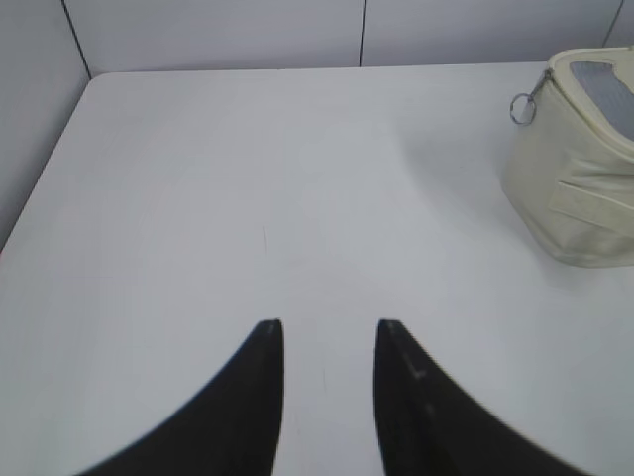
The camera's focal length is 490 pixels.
The spot at pixel 106,122 or the bag at 580,169: which one is farther away from the camera?
Between the spot at pixel 106,122 and the bag at 580,169, the one lying at greater depth is the spot at pixel 106,122.
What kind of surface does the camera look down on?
It looks down on a plain, pale, flat surface with thin dark lines near its far edge.
The spot at pixel 106,122 to the bag at 580,169, how far?
In the real scene, the spot at pixel 106,122 and the bag at 580,169 are separated by 0.49 meters, point to point.
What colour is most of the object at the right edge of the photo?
Beige or khaki
please estimate depth for the spot at pixel 341,446
The spot at pixel 341,446 has a depth from the camera of 0.33 meters.
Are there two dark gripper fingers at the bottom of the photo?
Yes, two dark, blurry fingers point up from the bottom edge.
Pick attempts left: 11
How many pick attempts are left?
There are 11 pick attempts left.
Which is closest to the camera between the spot at pixel 513,364 and the spot at pixel 510,223?
Of the spot at pixel 513,364 and the spot at pixel 510,223, the shallower in depth is the spot at pixel 513,364.
